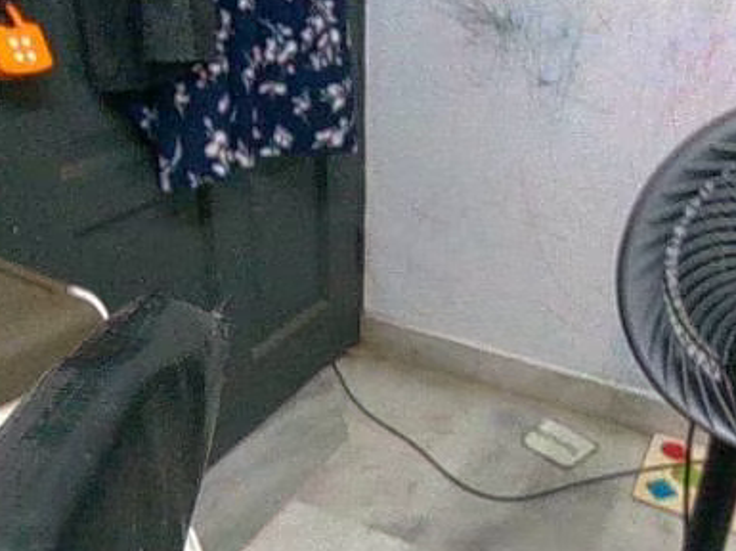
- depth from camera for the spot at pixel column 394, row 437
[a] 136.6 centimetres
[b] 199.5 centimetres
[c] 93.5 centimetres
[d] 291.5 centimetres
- a
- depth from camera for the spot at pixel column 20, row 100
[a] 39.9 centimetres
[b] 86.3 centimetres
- b
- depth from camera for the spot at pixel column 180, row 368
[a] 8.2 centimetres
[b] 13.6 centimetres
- a
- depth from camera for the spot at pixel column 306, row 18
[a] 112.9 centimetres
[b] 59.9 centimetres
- a
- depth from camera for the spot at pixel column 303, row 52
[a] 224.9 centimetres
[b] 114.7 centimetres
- b
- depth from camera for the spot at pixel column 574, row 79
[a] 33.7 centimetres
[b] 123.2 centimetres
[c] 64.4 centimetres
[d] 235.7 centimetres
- b
